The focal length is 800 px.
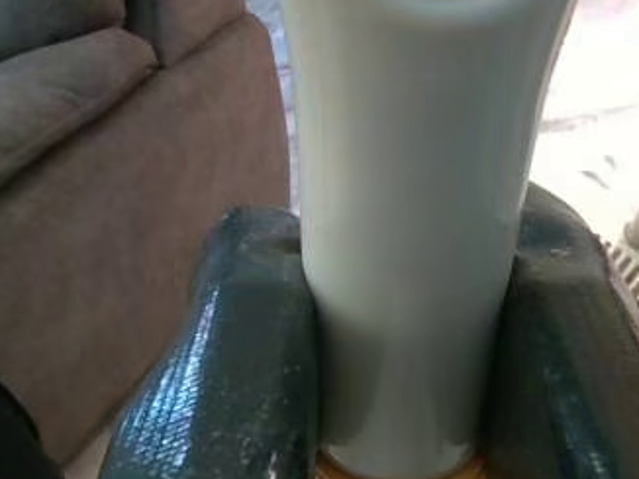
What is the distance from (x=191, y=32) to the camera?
101.5 centimetres

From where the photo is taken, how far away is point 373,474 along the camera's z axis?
0.297 feet

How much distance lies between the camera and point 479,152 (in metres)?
0.064

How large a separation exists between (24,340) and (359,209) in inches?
34.47

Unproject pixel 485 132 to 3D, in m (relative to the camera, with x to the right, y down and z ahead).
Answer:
(0.013, -0.009, 0.063)

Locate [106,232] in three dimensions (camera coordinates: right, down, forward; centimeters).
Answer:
(-24.8, -0.9, 93.6)

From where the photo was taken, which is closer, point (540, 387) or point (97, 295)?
point (540, 387)

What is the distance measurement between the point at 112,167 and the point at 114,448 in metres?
0.896

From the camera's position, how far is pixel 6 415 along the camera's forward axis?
83.2cm

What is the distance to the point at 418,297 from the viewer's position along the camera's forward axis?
72 mm

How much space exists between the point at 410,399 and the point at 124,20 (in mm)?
963

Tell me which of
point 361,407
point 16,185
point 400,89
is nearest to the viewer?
point 400,89

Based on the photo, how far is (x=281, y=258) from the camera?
8.0 cm

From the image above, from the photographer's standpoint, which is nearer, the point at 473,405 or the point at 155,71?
the point at 473,405

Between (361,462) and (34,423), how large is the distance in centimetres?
89.4

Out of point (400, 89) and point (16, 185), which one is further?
point (16, 185)

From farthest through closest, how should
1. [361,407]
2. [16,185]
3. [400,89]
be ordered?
1. [16,185]
2. [361,407]
3. [400,89]

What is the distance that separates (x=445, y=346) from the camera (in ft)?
0.251

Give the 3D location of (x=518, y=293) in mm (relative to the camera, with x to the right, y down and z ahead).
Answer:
(19, 5, 76)

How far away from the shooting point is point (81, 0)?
91.4 centimetres

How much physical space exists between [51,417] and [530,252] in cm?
92.8

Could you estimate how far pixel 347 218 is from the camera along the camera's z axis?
0.070 m

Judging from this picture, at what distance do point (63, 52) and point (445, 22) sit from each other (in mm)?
919
